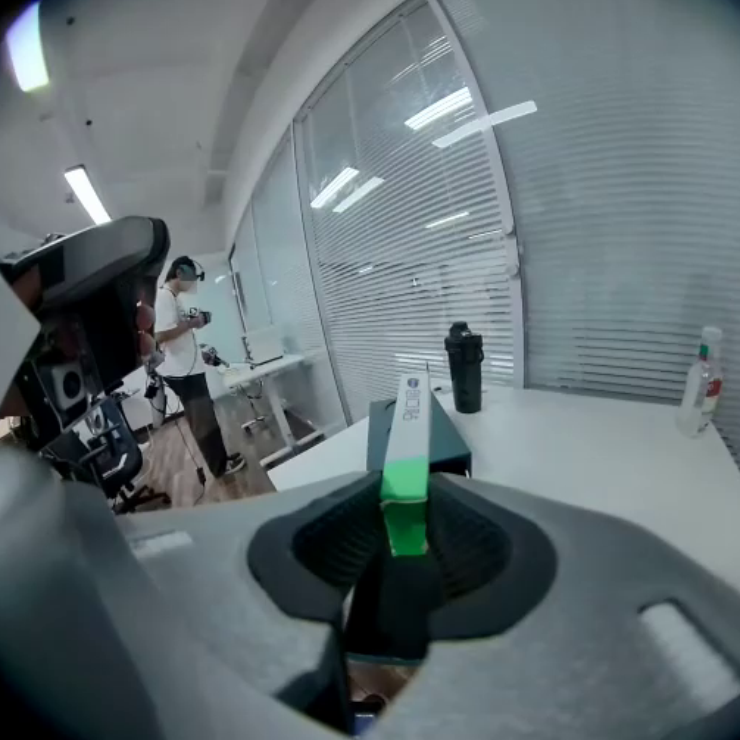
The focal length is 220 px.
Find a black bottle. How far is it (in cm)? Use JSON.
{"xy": [462, 370], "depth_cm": 49.1}
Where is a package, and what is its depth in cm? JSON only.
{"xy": [411, 433], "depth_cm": 12.3}
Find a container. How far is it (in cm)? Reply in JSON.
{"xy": [450, 442], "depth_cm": 32.2}
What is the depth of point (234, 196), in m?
2.019
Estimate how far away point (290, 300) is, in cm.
154.5
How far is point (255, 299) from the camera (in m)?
2.279
